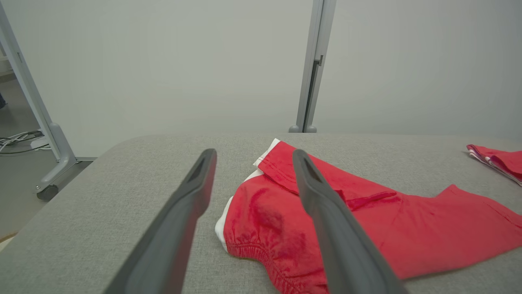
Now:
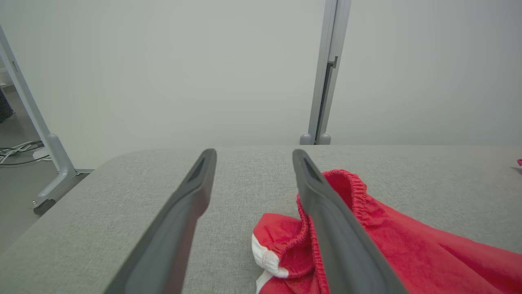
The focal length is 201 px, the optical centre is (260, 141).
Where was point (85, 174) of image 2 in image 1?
[84, 163]
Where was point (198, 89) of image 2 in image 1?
[195, 82]
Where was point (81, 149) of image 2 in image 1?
[82, 138]
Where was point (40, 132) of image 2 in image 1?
[40, 122]
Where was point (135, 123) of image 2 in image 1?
[135, 113]
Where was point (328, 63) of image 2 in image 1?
[315, 61]
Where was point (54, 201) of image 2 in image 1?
[56, 187]
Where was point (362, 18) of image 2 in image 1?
[345, 21]
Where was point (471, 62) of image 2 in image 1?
[442, 62]
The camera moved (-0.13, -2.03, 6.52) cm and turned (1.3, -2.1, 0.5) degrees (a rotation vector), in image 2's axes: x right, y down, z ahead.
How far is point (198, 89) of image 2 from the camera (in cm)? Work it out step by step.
In image 1: (195, 82)
Lens distortion: small
Corrected for the turn = (195, 82) rotated by (-1.3, 2.1, -0.5) degrees = (203, 88)
Shift in x = 203 - 198 = 5 px, too small to triangulate
Estimated depth ≈ 65.5 cm
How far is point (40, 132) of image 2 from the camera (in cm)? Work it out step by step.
In image 1: (40, 122)
Lens distortion: too large to triangulate
Estimated depth ≈ 73.4 cm
